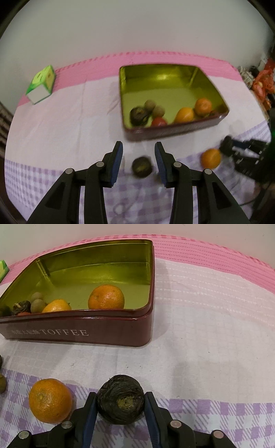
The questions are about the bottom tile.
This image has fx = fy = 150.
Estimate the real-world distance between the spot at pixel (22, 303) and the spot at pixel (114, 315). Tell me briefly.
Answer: Somewhere around 6.9 inches.
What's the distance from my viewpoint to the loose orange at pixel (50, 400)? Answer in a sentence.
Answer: The depth is 3.7 inches.
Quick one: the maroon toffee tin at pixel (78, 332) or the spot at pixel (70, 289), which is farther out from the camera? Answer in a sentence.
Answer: I think the spot at pixel (70, 289).
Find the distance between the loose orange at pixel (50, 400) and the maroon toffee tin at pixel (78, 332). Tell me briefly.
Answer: Roughly 2.8 inches in a straight line.
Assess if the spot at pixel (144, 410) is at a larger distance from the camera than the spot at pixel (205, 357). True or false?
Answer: false
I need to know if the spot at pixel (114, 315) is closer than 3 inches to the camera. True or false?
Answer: false
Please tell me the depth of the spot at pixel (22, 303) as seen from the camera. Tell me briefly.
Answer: 7.0 inches or so.
